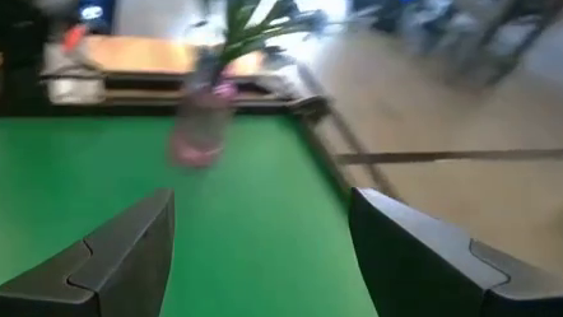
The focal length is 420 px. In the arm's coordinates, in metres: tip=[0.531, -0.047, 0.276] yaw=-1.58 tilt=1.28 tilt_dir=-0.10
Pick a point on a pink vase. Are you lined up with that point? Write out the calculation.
Pink vase: pixel (205, 108)
Where the gripper would land if lowered vertically: below the picture
Gap right in the picture: about 0.008 m
Gap up in the picture: about 0.298 m
Picture right, in the arm's axes = (cos(yaw), sin(yaw)) = (cos(-1.58), sin(-1.58)) = (-0.009, -1.000)
Picture up, in the arm's axes = (-sin(yaw), cos(yaw)) = (1.000, -0.009)
Move = gap right * picture right + gap up * picture up = 0.008 * (-0.009, -1.000) + 0.298 * (1.000, -0.009) = (0.298, -0.011) m
New position = tip + move = (0.531, -0.047) + (0.298, -0.011) = (0.829, -0.058) m
Distance to move = sqrt(0.298^2 + (-0.011)^2) = 0.298 m
Lined up (within 0.02 m)? 0.298 >= 0.02, so no
